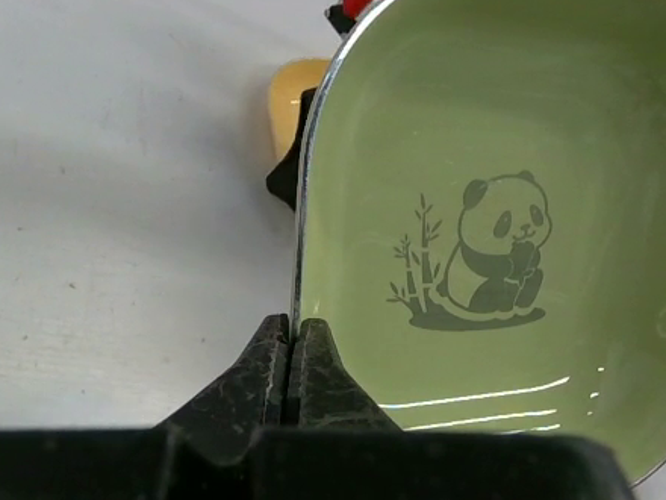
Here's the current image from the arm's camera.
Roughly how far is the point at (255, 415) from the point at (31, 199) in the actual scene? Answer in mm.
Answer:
354 mm.
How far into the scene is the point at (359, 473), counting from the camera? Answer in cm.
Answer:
3 cm.
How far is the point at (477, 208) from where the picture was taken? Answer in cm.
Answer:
18 cm.
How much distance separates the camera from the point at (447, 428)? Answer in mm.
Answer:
189 mm.
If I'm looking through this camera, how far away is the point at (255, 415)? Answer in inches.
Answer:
3 in.
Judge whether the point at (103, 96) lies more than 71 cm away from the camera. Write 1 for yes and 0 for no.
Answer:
0
